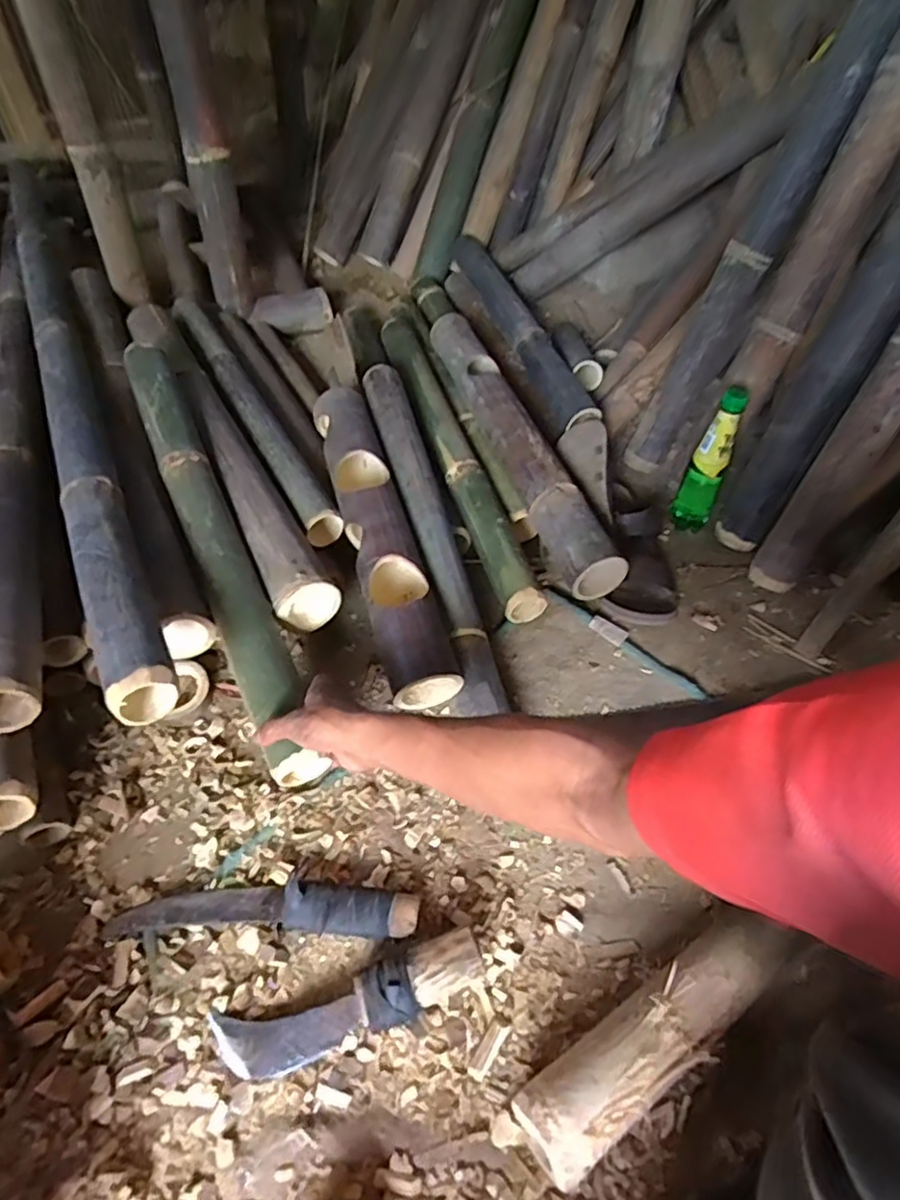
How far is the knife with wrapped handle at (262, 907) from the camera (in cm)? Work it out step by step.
Opposite edges: (110, 921), (417, 923)
Real size ≈ 29.5 cm
Size in the image = √((417 − 110)² + (923 − 921)²) = 307 px
Focal length ≈ 660 px
Depth = focal length × real size / size in the image = 660 × 29.5 / 307 = 63.4 cm
